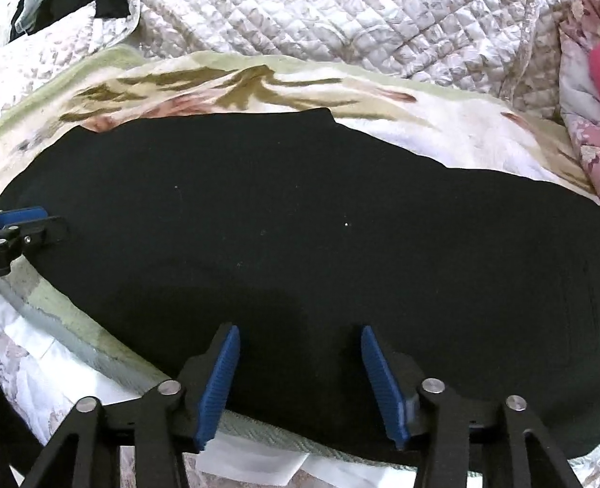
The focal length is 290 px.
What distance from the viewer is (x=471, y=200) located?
16.6 cm

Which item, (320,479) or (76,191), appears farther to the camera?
(76,191)

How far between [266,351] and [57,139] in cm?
36.5

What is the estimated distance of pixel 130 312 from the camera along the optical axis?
5.04 inches

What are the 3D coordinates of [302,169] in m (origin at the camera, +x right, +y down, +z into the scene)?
(0.002, -0.048, 0.189)

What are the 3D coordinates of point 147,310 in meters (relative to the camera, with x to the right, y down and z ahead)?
(-0.075, 0.032, 0.130)

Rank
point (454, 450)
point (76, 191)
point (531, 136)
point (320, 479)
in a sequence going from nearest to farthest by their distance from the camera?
point (454, 450)
point (320, 479)
point (76, 191)
point (531, 136)

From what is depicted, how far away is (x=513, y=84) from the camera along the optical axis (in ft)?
1.139

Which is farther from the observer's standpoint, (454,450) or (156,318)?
(156,318)

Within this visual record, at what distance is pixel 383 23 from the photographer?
0.358m

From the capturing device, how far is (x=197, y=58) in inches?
16.12

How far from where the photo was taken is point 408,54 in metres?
0.385

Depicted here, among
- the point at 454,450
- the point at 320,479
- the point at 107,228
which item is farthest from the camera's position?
the point at 107,228

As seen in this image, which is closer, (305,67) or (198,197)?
(198,197)

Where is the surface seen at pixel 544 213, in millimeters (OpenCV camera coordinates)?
(168, -23, 153)

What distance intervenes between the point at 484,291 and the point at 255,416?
4.78 inches

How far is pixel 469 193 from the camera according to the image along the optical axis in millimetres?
171

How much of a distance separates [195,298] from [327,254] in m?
0.068

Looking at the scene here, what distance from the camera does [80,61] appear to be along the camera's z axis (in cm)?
36.6

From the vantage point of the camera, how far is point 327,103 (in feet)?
0.948

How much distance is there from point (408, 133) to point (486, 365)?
0.688 ft

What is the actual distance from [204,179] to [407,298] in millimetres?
143

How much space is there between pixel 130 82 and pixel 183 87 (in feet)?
0.283
